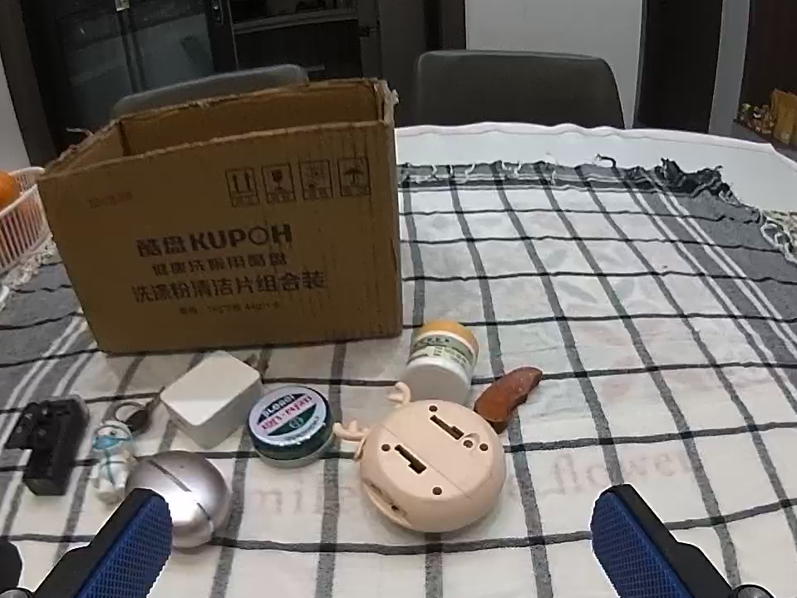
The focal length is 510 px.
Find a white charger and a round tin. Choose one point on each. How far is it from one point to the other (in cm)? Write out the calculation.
White charger: at (212, 396), depth ~ 29.0 cm
Round tin: at (290, 426), depth ~ 27.3 cm
Offset across the image ~ 5.2 cm
Depth offset = 29.0 - 27.3 = 1.7 cm
Straight-line distance = sqrt(offset across the image**2 + depth offset**2) = sqrt(5.2**2 + 1.7**2) = 5.5 cm
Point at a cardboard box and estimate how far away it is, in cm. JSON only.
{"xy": [244, 219], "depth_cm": 28.1}
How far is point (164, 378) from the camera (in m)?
0.337
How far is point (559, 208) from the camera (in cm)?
49.3
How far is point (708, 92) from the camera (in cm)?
229.6
